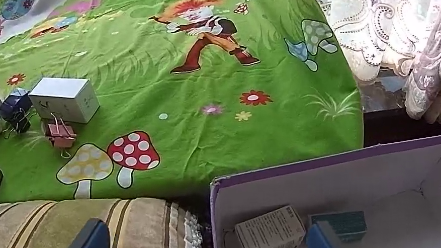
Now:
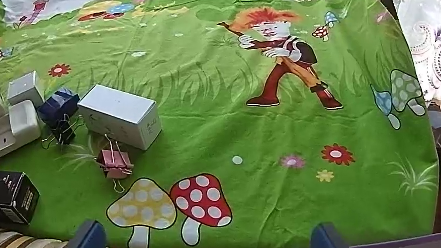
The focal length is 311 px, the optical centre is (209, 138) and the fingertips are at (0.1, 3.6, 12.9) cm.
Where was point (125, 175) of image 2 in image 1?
[70, 144]
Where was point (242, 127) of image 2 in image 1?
[167, 91]
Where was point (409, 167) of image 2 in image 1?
[329, 99]
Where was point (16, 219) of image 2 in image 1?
out of view
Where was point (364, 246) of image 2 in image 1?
[285, 165]
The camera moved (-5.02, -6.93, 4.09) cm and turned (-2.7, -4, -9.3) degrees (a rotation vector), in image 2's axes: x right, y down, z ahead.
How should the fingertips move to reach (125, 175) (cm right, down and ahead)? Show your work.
In image 1: (70, 144)
Lens distortion: large, but it mostly cancels out here
Corrected for the turn = (70, 144) rotated by (2.7, 4, 9.3) degrees = (97, 109)
Parallax in y = 109 − 175 = -66 px
Pixels from centre = 109 − 138 = -29 px
Depth = (focal length × move down − pixels from centre × move ahead) / parallax = (311 × (-6.93) − (-29) × 4.09) / (-66) = (-2155.23 − (-118.61)) / (-66) = -2036.62 / (-66) = 30.9 cm
Right of the camera ≈ -8.6 cm
Down from the camera ≈ 3.8 cm
Offset = (right, down, depth) − fingertips = (-8.6, 3.8, 30.9) − (0.1, 3.6, 12.9) = (-8.7, 0.2, 18.0) cm
If I closed now, would that point be between the fingertips? no
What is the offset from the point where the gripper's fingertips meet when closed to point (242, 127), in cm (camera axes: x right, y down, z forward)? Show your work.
In image 1: (167, 91)
Lens distortion: small
Corrected for the turn = (167, 91) rotated by (2.7, 4, 9.3) degrees = (198, 72)
Parallax in y = 72 − 127 = -55 px
Pixels from centre = 72 − 138 = -66 px
Depth = (focal length × move down − pixels from centre × move ahead) / parallax = (311 × (-6.93) − (-66) × 4.09) / (-55) = (-2155.23 − (-269.94)) / (-55) = -1885.29 / (-55) = 34.3 cm
Right of the camera = (x − centre x) × depth / focal length = (242 − 209) × 34.3 / 311 = 3.6 cm
Down from the camera = (y − centre y) × depth / focal length = (127 − 138) × 34.3 / 311 = -1.2 cm
Offset = (right, down, depth) − fingertips = (3.6, -1.2, 34.3) − (0.1, 3.6, 12.9) = (3.5, -4.8, 21.4) cm
If I closed now, would that point be between the fingertips? no
